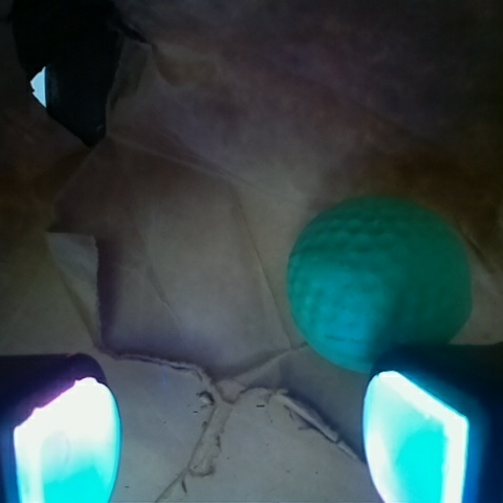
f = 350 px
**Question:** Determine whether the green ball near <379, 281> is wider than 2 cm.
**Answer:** Yes.

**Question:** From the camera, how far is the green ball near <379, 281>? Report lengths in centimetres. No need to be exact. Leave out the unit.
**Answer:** 6

